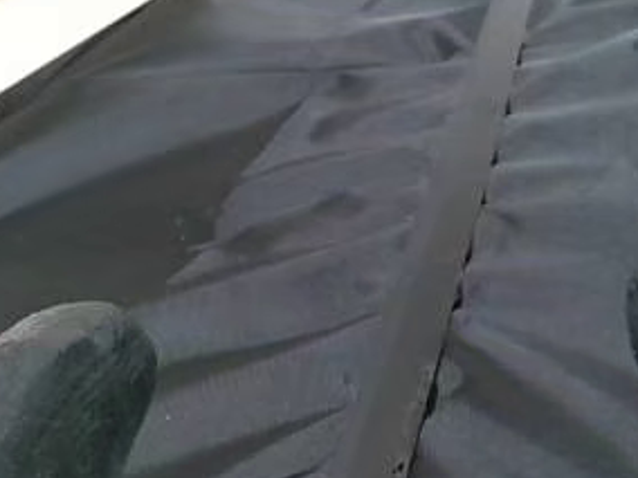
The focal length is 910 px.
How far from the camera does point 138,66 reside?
1.372ft

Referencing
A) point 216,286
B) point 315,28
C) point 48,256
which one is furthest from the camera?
point 315,28

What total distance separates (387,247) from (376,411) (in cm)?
6.1

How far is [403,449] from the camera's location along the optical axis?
0.196 m

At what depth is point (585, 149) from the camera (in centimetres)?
26.6

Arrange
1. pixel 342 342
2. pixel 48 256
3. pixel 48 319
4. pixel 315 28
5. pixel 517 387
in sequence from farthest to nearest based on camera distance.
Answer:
pixel 315 28, pixel 48 256, pixel 342 342, pixel 517 387, pixel 48 319

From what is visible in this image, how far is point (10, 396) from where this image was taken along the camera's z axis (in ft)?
0.242

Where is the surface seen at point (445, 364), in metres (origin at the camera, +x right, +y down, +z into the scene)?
(0.030, 0.029, 0.213)

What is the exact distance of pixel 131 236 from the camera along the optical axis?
0.998 feet

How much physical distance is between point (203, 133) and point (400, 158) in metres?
0.091

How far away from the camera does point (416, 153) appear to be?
0.966 ft

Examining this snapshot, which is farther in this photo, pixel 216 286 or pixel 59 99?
pixel 59 99

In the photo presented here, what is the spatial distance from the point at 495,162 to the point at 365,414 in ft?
0.333

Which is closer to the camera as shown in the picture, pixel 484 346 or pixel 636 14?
pixel 484 346

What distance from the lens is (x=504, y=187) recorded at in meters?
0.263

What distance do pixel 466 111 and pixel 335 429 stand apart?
0.456 ft

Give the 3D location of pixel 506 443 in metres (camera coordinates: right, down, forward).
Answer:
(0.039, 0.043, 0.189)

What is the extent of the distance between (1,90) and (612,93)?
284 millimetres

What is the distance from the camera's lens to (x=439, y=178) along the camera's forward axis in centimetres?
27.7

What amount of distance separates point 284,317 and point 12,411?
175 mm

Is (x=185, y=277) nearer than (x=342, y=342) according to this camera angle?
No

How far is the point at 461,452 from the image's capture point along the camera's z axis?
191mm

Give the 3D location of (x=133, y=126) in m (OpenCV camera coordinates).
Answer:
(-0.075, -0.045, 0.368)
